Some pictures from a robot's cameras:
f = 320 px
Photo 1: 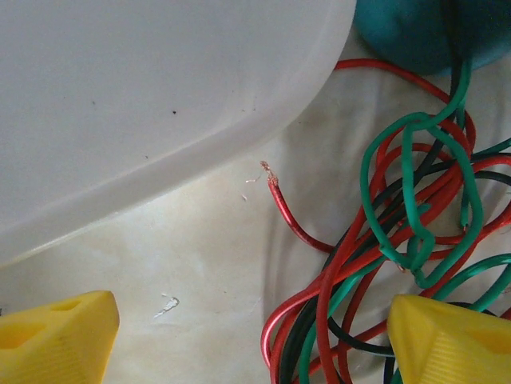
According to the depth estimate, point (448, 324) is 7.1 cm from the camera.
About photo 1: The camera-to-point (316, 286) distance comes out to 10.6 cm.
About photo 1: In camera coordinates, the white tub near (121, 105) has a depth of 12.3 cm.
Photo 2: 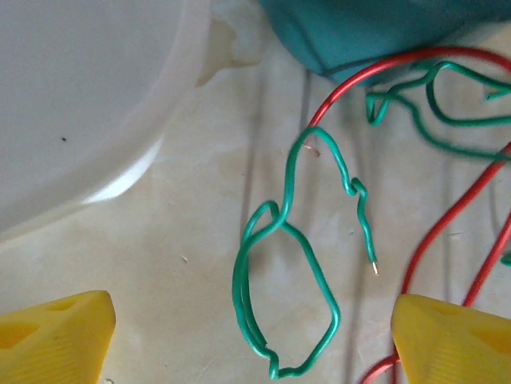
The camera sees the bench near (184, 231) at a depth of 11.6 cm.
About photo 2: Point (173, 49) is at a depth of 12.8 cm.
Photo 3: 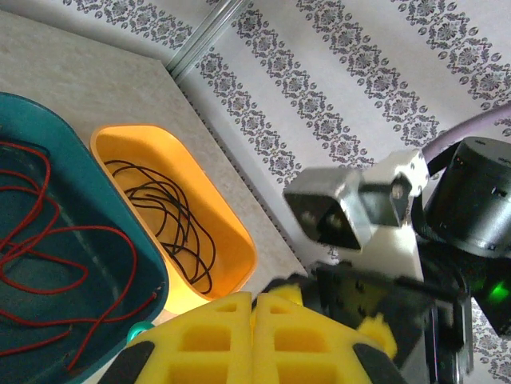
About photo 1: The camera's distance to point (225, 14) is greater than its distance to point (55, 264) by 2.2 cm.
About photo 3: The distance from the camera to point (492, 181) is 17.0 cm.
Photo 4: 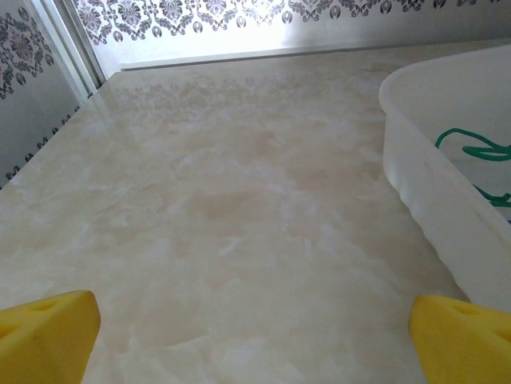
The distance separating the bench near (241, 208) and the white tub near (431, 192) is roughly 12.1 cm.
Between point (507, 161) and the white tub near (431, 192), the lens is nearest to the white tub near (431, 192).
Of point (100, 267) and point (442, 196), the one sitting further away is point (100, 267).
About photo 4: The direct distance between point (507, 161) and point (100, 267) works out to 29.1 cm.
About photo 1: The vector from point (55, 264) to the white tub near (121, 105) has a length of 6.4 cm.
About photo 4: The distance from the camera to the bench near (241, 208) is 22.7 cm.
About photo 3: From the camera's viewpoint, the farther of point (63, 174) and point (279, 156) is point (279, 156).
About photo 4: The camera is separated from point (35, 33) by 40.3 cm.
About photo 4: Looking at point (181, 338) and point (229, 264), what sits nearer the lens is point (181, 338).
